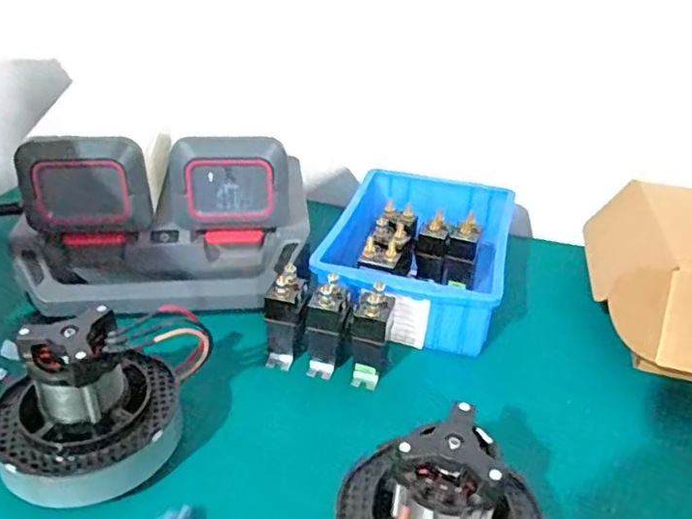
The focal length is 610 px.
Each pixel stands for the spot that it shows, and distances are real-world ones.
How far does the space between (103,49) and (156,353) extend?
5.176ft

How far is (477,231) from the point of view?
63.1cm

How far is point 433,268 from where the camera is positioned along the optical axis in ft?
2.213

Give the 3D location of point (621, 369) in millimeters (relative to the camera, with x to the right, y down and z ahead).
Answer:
(253, 101, 561)

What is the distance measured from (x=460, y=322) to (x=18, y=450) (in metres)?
0.360

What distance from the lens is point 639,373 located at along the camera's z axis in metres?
0.555

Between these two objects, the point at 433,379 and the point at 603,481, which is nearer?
the point at 603,481

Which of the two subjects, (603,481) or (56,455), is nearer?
(56,455)

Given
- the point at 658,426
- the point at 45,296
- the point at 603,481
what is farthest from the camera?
the point at 45,296

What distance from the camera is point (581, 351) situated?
1.911 feet

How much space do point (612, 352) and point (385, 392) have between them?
0.225m

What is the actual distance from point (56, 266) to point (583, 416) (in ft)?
1.630

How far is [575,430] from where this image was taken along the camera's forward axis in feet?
1.627

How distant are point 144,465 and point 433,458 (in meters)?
0.212

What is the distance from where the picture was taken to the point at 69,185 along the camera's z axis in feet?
1.825

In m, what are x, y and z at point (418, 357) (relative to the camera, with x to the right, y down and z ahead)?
(0.068, 0.091, 0.571)

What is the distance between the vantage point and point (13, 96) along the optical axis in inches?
37.87

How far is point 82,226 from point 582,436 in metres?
0.479

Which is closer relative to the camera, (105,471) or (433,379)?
(105,471)

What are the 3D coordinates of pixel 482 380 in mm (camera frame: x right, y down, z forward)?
(122, 108, 546)

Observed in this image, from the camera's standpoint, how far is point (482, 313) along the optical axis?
1.811 ft

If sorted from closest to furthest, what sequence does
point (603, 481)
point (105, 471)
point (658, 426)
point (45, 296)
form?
1. point (105, 471)
2. point (603, 481)
3. point (658, 426)
4. point (45, 296)

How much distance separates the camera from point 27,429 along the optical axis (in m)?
0.423
